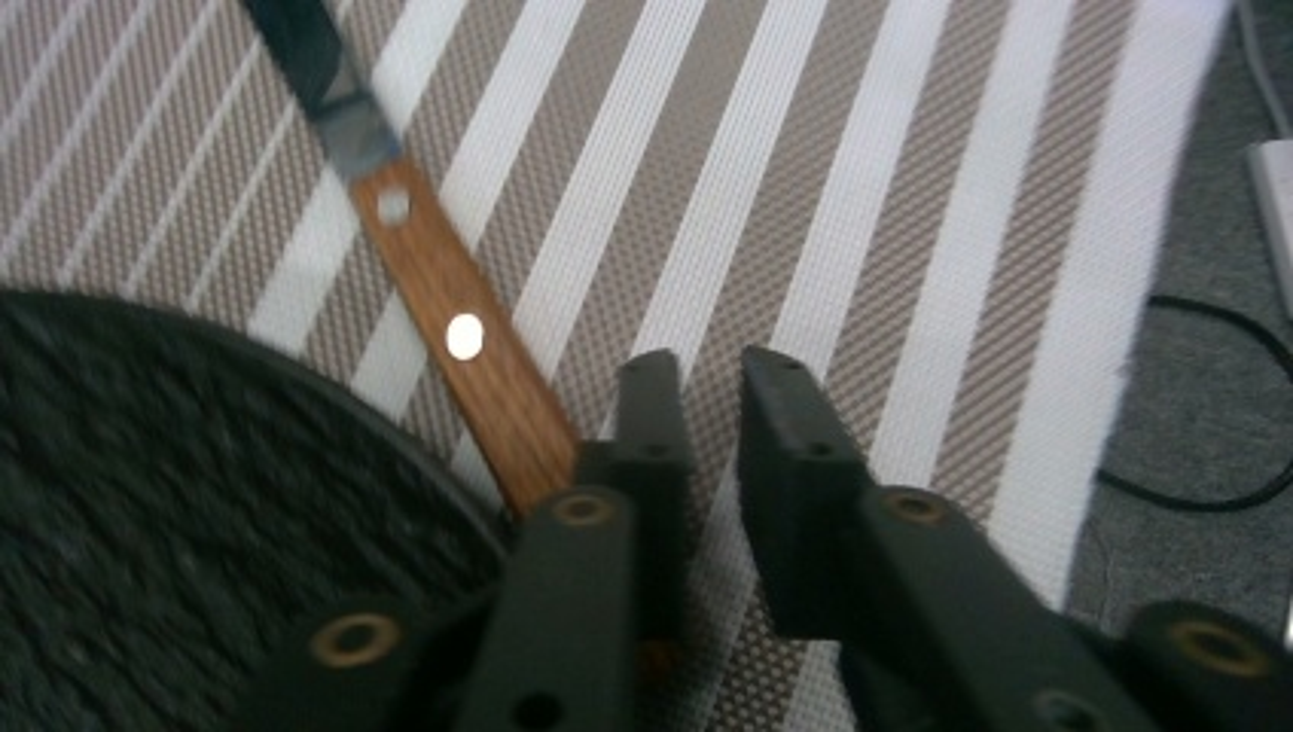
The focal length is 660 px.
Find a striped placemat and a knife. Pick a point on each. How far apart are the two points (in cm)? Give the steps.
Striped placemat: pixel (846, 181), depth ≈ 12.4 cm
Knife: pixel (504, 401), depth ≈ 9.1 cm
Gap in the image plane ≈ 6.9 cm
Depth gap = 12.4 − 9.1 = 3.3 cm
Straight-line distance = √(gap in the image plane² + depth gap²) = √(6.9² + 3.3²) = 7.6 cm
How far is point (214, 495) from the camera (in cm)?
9.9
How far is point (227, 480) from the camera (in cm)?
9.9
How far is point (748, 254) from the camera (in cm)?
12.1
